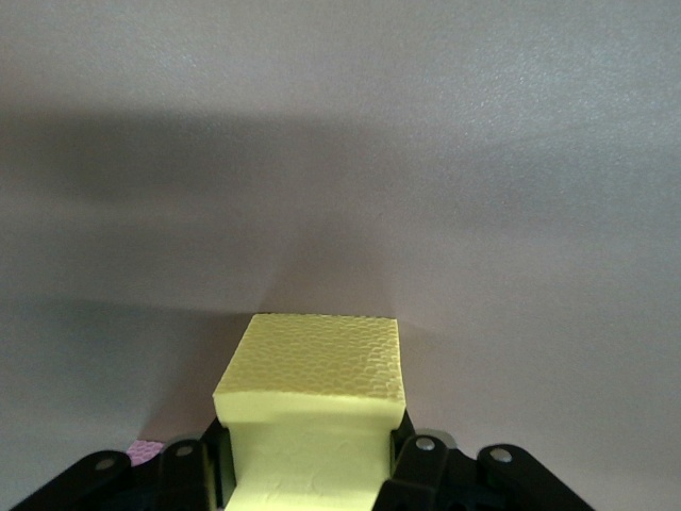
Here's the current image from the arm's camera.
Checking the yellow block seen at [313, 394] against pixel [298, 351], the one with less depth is the yellow block seen at [313, 394].
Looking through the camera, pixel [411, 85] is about 14.6 centimetres away.
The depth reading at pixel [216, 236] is 16.7 centimetres.
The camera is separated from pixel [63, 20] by 14.7 centimetres.
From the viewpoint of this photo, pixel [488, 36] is 14.0 centimetres away.
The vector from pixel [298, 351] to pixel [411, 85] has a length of 10.2 centimetres.
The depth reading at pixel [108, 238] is 17.1 centimetres.
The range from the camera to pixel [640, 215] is 15.5 centimetres.
